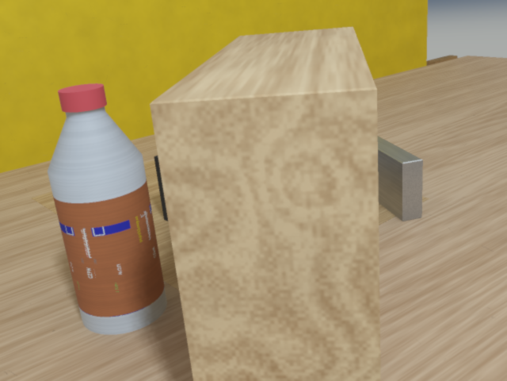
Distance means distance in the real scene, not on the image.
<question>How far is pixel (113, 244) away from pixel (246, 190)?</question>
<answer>Approximately 17.3 centimetres</answer>
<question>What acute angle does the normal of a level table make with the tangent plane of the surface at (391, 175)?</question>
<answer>Approximately 0 deg</answer>
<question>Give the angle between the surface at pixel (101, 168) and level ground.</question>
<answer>Approximately 60 deg</answer>
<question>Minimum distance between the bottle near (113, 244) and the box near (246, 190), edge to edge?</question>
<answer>Approximately 5.9 centimetres</answer>
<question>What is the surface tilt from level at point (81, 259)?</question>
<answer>Approximately 90 deg</answer>
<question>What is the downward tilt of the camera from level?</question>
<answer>Approximately 21 deg</answer>
